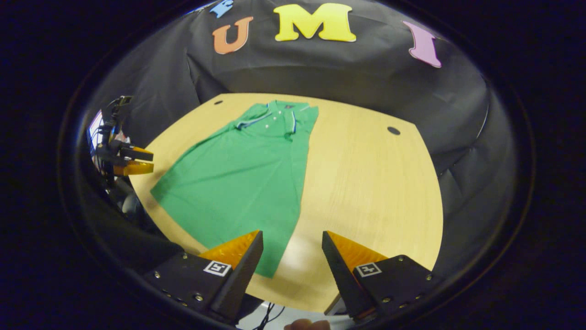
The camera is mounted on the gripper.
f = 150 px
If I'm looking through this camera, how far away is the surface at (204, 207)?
26 cm.
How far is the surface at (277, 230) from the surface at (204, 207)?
16 cm.
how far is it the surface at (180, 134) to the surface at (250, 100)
38 cm.
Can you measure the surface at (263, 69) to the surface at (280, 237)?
78 cm.
